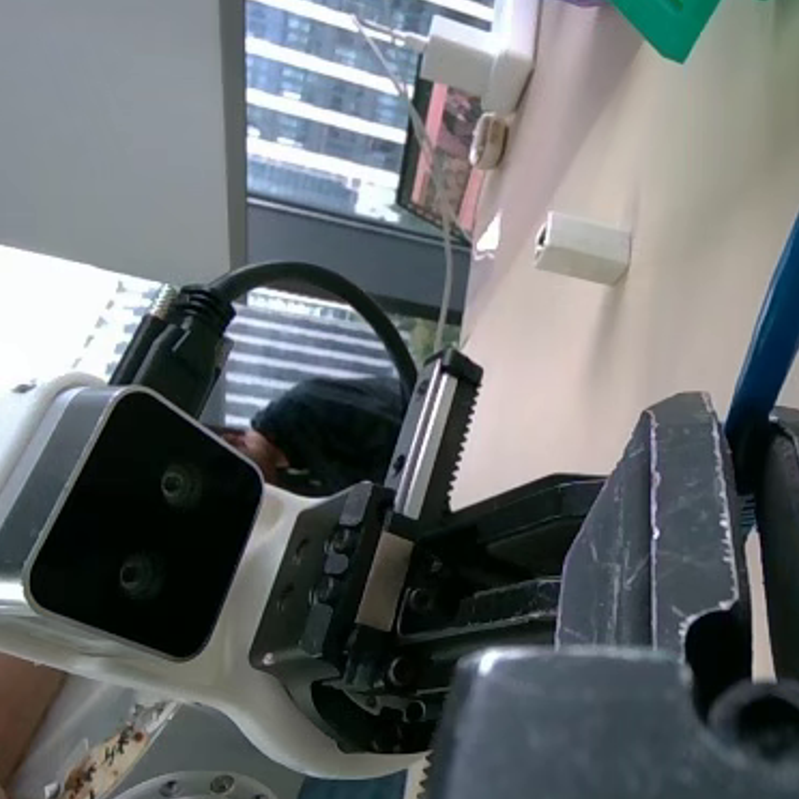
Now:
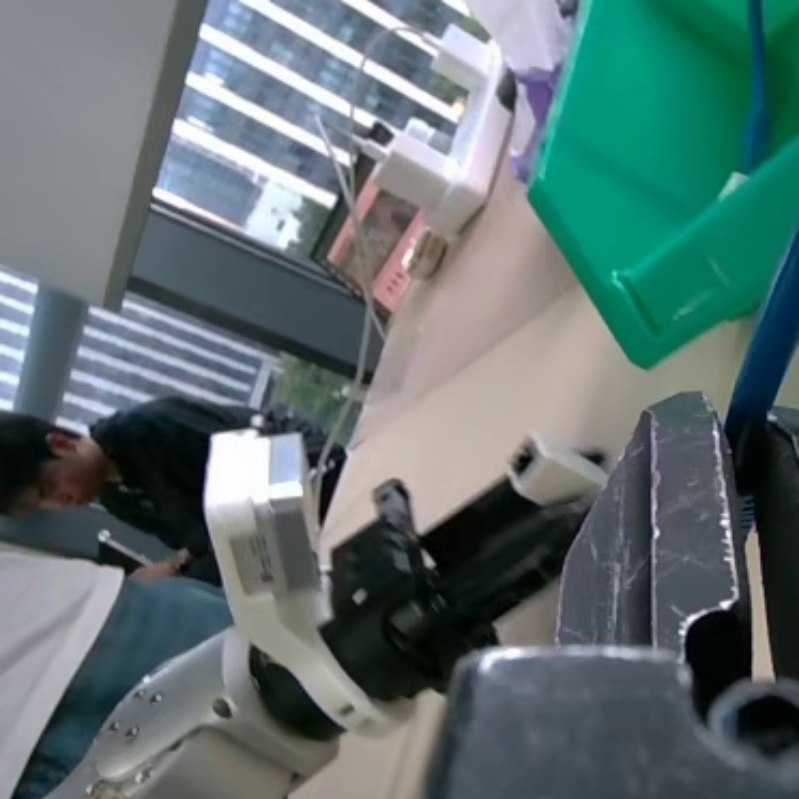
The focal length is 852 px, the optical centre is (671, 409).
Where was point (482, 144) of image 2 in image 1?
[518, 9]
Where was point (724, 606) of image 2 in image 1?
on the gripper
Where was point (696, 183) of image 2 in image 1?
out of view
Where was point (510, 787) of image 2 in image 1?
on the gripper
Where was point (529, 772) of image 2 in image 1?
on the gripper
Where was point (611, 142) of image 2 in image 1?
out of view
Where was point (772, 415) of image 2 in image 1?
on the gripper
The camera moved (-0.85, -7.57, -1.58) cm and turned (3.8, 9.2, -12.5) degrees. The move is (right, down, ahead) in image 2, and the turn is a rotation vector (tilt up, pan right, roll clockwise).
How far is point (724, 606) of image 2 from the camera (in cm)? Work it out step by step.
Match in image 1: it moves with the camera, so can't triangulate
Depth by eye ≈ 6.4 cm
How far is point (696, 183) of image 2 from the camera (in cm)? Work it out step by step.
Match in image 1: out of view, so can't triangulate
Depth by eye ≈ 28.5 cm
